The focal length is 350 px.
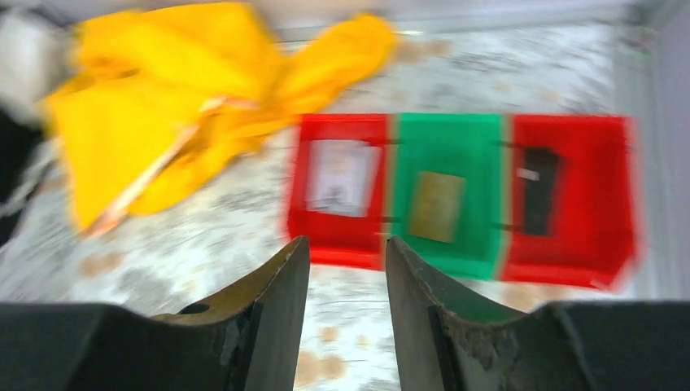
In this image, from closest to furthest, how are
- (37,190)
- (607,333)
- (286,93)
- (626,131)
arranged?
(607,333), (626,131), (286,93), (37,190)

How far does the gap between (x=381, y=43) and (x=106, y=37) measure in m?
0.37

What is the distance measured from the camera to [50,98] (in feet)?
1.56

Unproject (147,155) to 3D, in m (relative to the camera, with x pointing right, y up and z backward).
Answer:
(-0.267, 0.058, -0.464)

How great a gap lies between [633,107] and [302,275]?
1.641 feet

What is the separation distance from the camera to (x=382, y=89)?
1.633ft

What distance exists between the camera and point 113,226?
0.54m

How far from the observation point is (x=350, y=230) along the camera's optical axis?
18.19 inches

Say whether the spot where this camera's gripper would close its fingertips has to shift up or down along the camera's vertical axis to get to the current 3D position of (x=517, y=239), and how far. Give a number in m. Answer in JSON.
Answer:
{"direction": "down", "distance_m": 0.029}

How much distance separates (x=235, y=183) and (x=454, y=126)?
31.3 cm

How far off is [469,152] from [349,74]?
0.623 ft

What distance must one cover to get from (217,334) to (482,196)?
1.391ft

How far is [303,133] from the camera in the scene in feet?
1.42

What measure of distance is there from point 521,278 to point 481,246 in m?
0.06

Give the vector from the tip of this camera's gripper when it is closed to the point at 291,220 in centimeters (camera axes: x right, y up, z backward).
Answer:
(-6.6, -0.6, -26.4)

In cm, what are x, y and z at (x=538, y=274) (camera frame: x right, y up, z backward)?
(20.5, -8.1, -37.7)

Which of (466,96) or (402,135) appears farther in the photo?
(466,96)

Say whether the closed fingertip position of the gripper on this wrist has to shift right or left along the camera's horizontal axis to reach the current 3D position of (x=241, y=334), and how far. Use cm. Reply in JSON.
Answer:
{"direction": "left", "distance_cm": 1.7}

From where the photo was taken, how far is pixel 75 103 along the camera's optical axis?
1.500 ft

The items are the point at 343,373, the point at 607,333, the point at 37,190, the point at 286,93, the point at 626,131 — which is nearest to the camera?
the point at 607,333

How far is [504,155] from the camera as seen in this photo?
0.37 meters

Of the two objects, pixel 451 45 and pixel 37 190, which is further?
pixel 37 190

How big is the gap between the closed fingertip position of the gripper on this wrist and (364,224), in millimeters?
311

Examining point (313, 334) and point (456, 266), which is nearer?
point (456, 266)

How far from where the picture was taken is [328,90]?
48.5 centimetres

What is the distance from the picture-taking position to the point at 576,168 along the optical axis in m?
0.43

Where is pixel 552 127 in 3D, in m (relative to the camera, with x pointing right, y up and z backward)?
(0.223, 0.079, -0.381)
